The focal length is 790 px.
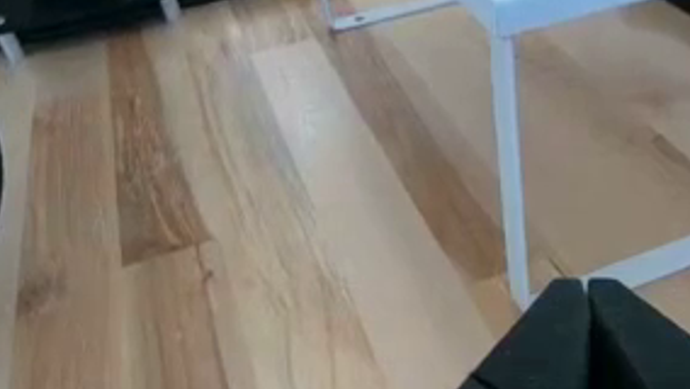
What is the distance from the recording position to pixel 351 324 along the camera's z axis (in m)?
0.324

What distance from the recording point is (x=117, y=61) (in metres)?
0.564

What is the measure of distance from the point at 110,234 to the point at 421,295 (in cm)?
16.1

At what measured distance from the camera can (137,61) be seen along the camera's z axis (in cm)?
55.6

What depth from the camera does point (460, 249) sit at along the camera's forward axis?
13.64 inches

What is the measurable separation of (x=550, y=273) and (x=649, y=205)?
64 mm

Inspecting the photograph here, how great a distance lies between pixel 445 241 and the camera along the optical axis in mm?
351

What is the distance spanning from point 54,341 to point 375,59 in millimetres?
249

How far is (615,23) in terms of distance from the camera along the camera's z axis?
491 millimetres

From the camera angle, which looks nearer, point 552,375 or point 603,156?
point 552,375

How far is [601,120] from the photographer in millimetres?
404

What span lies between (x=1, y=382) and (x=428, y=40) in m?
0.308

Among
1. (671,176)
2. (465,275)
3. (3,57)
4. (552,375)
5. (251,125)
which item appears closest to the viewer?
(552,375)

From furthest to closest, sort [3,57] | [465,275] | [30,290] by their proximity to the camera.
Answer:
[3,57] > [30,290] > [465,275]

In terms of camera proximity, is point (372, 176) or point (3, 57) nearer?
point (372, 176)

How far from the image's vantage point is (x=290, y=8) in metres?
0.590

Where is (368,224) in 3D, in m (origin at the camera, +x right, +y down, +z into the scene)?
(0.012, 0.014, 0.372)

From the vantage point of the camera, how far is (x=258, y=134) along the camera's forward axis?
1.488ft

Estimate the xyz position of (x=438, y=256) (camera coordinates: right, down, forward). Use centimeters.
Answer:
(4.2, 2.7, 34.5)

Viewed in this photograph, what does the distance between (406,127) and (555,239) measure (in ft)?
0.410

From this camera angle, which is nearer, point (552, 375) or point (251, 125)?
point (552, 375)

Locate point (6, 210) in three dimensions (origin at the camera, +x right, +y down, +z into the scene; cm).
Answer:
(-16.5, 0.7, 43.8)

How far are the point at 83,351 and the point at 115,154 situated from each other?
0.485 ft
